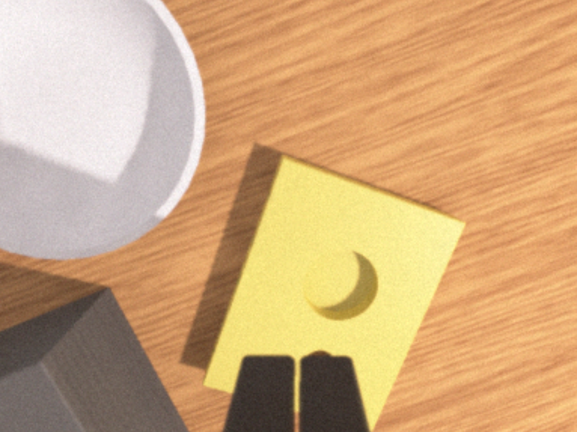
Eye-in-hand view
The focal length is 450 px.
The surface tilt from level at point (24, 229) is 58°.
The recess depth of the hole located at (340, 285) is 0.8 centimetres.
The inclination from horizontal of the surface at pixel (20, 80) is 0°.
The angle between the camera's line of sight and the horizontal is 76°.
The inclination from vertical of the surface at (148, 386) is 0°.
